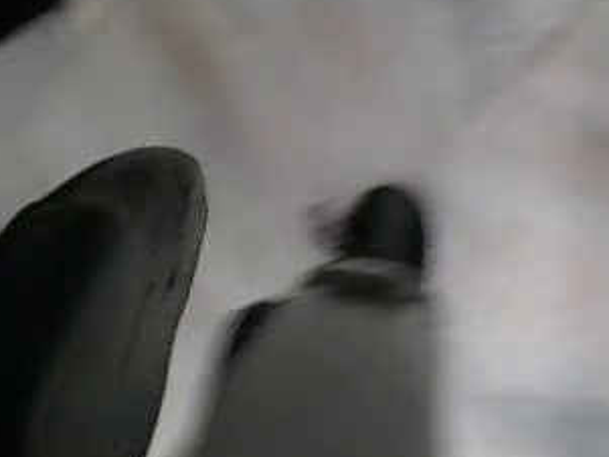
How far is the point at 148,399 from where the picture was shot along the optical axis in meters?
0.08

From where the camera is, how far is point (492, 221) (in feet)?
2.07

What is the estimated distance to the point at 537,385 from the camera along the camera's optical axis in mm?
651

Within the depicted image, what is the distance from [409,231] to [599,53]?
0.656 ft

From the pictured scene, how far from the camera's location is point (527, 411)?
2.151ft

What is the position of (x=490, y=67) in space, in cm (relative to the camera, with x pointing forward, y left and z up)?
(60.8, -14.4, 12.3)

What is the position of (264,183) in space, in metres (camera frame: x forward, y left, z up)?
(0.647, 0.030, 0.037)

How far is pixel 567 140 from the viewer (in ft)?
2.01

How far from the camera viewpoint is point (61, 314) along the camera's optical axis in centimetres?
6.7

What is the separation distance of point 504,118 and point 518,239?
0.10 meters

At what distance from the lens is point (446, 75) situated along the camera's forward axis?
61.3cm

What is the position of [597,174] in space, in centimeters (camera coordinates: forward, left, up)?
(61.6, -22.8, 4.1)

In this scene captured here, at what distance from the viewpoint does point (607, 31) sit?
1.945 ft

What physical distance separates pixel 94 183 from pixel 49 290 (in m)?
0.02

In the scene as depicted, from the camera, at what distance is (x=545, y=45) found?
0.60 m
